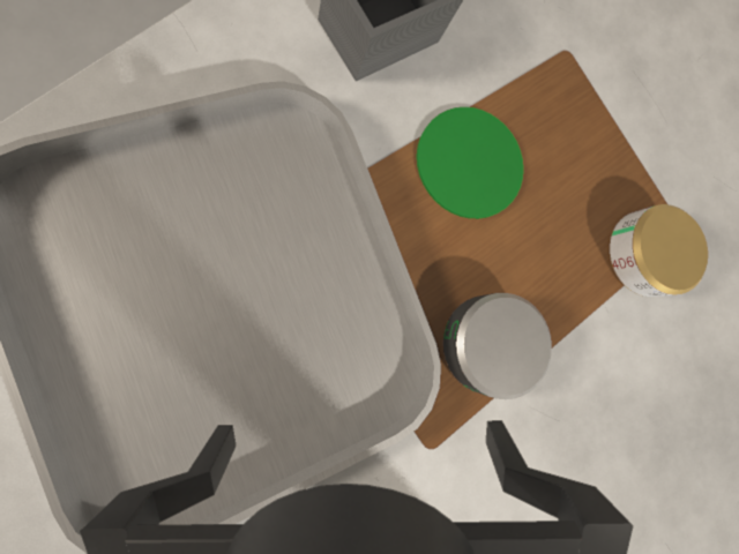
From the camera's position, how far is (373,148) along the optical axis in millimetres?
363

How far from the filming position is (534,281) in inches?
15.12

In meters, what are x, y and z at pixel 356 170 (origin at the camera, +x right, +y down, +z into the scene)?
(-0.011, -0.087, 0.340)

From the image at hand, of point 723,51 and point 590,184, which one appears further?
point 723,51

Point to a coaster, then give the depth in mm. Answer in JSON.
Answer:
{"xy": [470, 163], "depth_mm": 378}

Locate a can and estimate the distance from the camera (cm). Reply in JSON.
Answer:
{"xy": [498, 345], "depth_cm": 33.0}

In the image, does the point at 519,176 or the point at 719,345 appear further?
the point at 719,345

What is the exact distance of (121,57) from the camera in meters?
0.323

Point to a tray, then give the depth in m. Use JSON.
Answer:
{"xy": [204, 302], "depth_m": 0.313}

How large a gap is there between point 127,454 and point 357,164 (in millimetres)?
269

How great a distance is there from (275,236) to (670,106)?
1.448ft

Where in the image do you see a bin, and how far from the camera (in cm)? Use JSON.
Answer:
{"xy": [386, 39], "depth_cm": 32.6}

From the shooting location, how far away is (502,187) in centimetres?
38.3

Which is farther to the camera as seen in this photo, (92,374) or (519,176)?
(519,176)

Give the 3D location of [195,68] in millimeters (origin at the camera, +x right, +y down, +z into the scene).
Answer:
(-140, -167, 335)

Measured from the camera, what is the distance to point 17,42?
94.6cm

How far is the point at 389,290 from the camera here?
34.7cm

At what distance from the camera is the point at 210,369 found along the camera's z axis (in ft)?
1.012

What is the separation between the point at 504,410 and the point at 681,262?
0.701ft

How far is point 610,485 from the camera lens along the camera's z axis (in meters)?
0.379

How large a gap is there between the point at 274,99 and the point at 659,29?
43.3 centimetres
